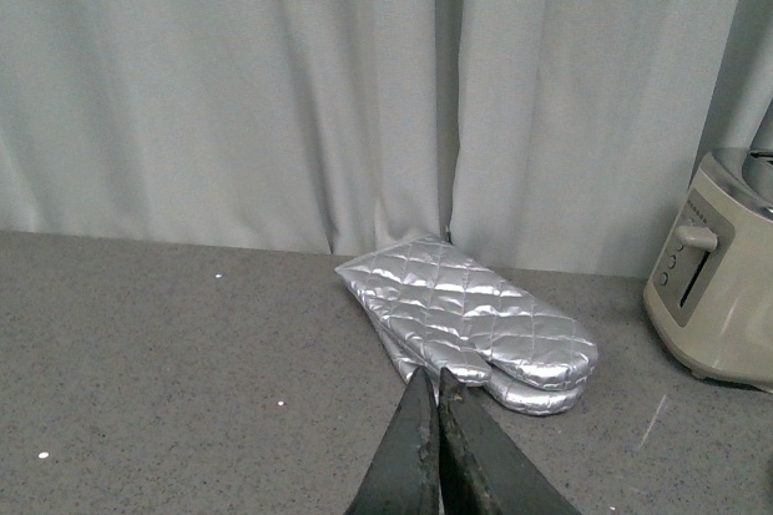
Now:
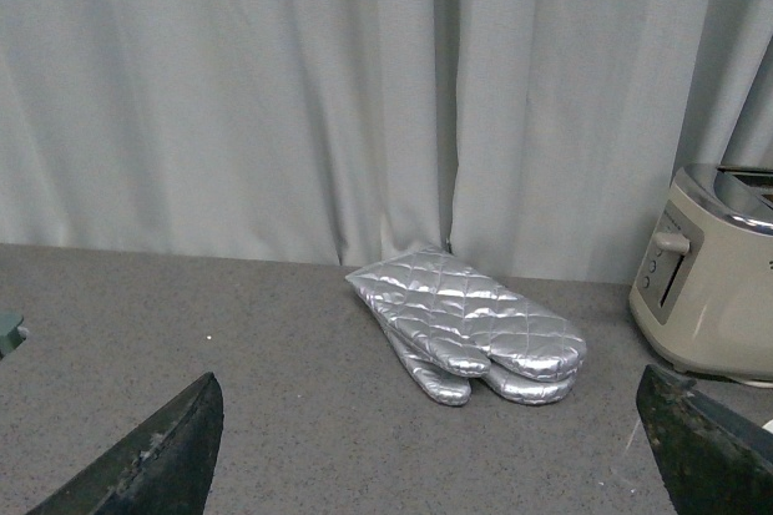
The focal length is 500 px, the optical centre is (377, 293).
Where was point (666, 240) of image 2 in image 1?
[690, 234]
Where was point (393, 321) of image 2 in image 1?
[385, 319]
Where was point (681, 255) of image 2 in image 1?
[706, 251]
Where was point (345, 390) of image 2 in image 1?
[332, 397]
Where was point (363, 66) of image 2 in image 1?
[355, 35]
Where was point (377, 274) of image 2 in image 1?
[369, 267]
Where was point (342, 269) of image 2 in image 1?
[333, 259]
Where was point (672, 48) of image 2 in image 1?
[704, 15]
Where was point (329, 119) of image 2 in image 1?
[318, 94]
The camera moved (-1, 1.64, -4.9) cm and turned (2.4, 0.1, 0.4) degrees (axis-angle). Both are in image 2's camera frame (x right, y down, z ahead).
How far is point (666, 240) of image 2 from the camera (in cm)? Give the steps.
Match in image 1: (690, 234)
Lens distortion: small
Without the rotation = (690, 234) rotated by (-2.4, -0.1, -0.4) degrees = (687, 253)
Disparity in x = 687 - 666 = 21 px
Pixels from centre = 687 - 377 = 310 px
Depth = (focal length * move right - pixels from centre * move ahead) / disparity = (500 * (-1) - 310 * (-4.9)) / 21 = (-500 - (-1519)) / 21 = 1019 / 21 = 48.5 cm
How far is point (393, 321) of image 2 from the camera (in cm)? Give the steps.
Match in image 1: (385, 319)
Lens distortion: small
Without the rotation = (385, 319) rotated by (-2.4, -0.1, -0.4) degrees = (384, 340)
Disparity in y = 340 - 321 = 19 px
Pixels from centre = 340 - 293 = 47 px
Depth = (focal length * move down - pixels from centre * move ahead) / disparity = (500 * 1.64 - 47 * (-4.9)) / 19 = (820 - (-230.3)) / 19 = 1050.3 / 19 = 55.3 cm
